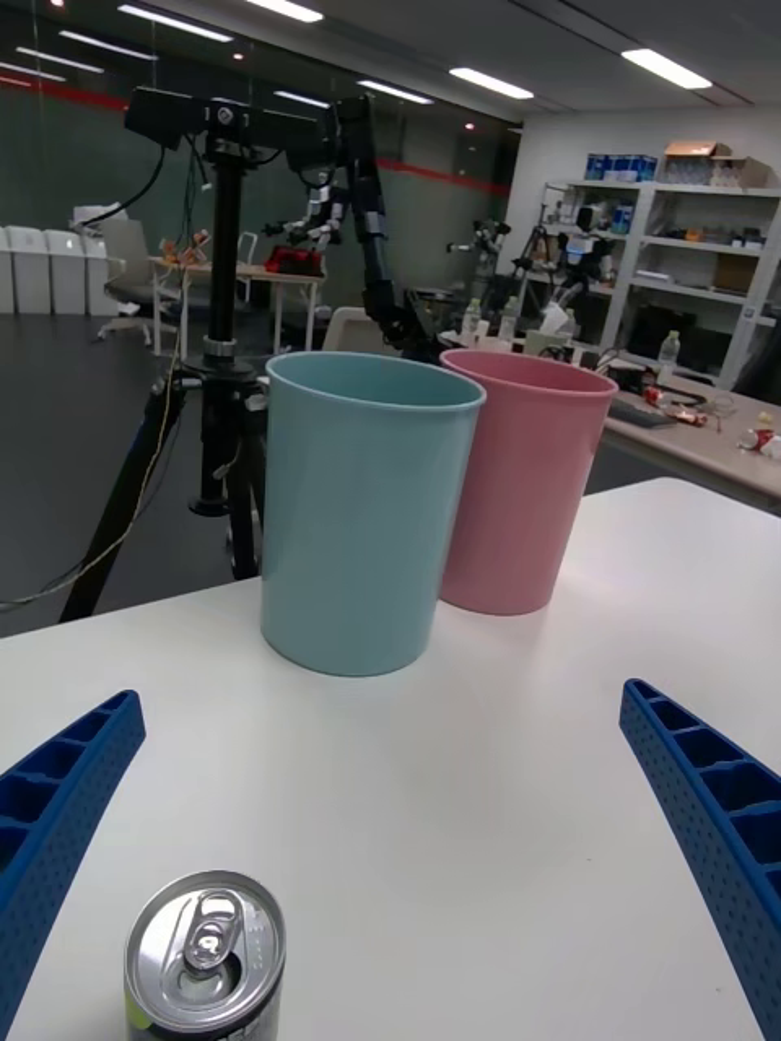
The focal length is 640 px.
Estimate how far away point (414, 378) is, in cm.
54.4
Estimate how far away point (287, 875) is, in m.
0.34
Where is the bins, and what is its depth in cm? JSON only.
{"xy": [371, 509], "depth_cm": 43.7}
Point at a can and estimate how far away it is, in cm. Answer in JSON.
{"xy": [207, 975], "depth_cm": 20.7}
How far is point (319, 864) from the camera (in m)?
0.35
